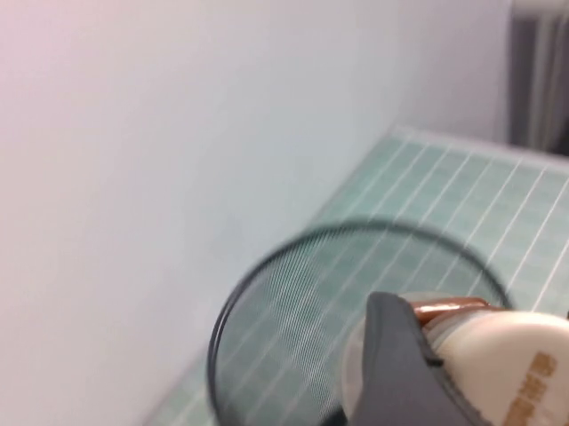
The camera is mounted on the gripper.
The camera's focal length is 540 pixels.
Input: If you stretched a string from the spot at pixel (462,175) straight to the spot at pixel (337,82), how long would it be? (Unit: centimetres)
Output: 26.6
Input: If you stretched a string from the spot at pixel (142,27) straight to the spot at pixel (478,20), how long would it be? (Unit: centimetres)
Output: 78.9
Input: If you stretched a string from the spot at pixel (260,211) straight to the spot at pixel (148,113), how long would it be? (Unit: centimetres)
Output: 25.2
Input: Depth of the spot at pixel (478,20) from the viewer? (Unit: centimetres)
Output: 106.3
